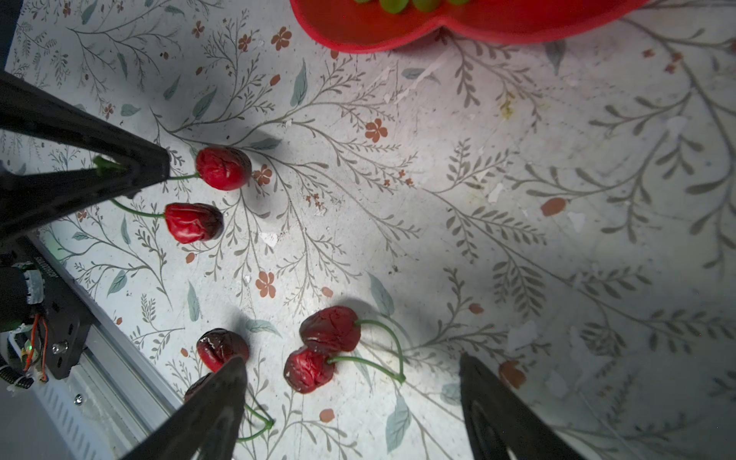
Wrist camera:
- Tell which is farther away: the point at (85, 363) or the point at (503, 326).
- the point at (85, 363)
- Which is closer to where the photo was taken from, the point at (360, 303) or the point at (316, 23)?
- the point at (316, 23)
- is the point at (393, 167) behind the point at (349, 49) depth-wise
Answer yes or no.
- yes
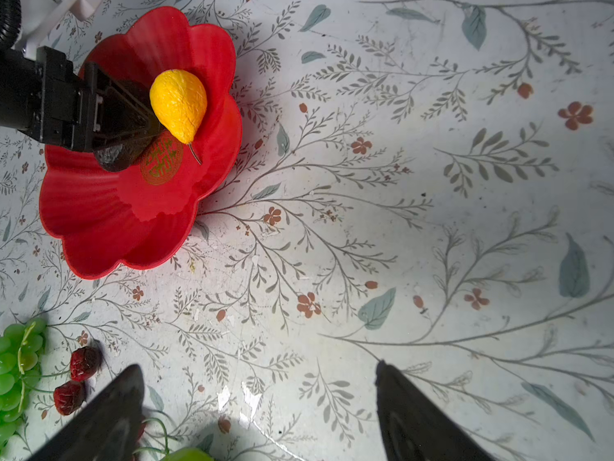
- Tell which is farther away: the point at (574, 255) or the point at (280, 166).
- the point at (280, 166)
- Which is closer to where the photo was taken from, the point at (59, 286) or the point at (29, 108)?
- the point at (29, 108)
